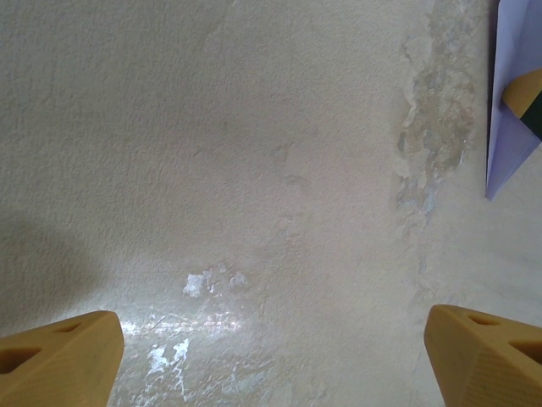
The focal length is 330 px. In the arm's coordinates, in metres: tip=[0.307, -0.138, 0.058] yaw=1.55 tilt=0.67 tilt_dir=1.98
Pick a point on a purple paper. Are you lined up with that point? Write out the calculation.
Purple paper: at (518, 55)
Spot straight below the gripper: (204, 271)
Error right in the image ≈ 0.230 m
Error up in the image ≈ 0.108 m
Image right, in the arm's axes = (cos(yaw), sin(yaw)) = (cos(1.55), sin(1.55)) = (0.021, 1.000)
Image up, in the arm's axes = (-sin(yaw), cos(yaw)) = (-1.000, 0.021)
Move = error right · image right + error up · image up = 0.230 · (0.021, 1.000) + 0.108 · (-1.000, 0.021) = (-0.103, 0.232) m
New position = tip + move = (0.307, -0.138) + (-0.103, 0.232) = (0.204, 0.094) m
Distance to move = √((-0.103)² + 0.232²) = 0.254 m
Lined up (within 0.02 m)? 0.254 ≥ 0.02, so no
